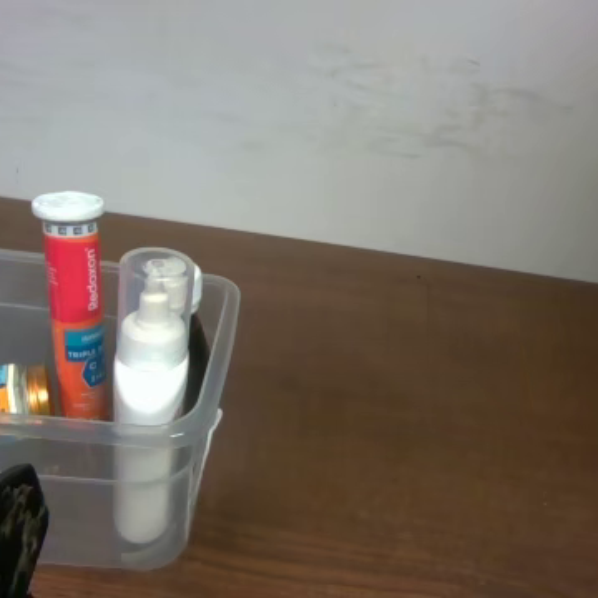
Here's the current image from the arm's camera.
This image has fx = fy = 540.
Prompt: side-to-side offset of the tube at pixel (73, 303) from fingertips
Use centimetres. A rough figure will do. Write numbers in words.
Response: left: twelve centimetres

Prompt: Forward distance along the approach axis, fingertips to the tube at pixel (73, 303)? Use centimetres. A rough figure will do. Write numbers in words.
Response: nineteen centimetres

